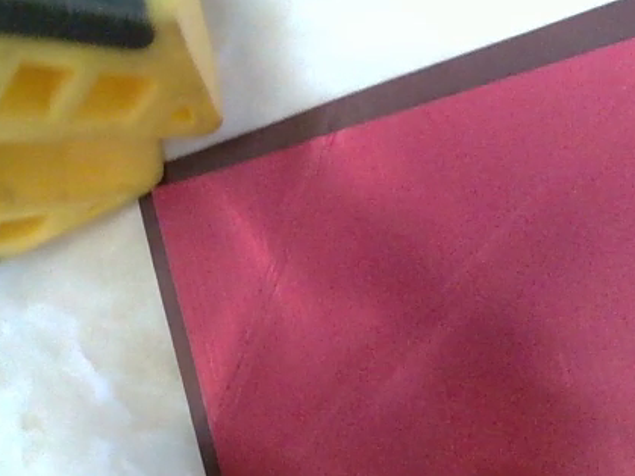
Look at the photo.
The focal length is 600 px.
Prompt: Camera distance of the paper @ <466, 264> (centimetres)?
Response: 10.9 centimetres.

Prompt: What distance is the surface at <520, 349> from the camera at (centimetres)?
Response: 10.7 centimetres.

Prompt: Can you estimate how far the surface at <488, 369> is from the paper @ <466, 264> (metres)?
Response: 0.019 metres.

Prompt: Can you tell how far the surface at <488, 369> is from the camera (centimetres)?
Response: 10.7 centimetres.

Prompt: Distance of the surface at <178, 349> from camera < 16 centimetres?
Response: Yes.

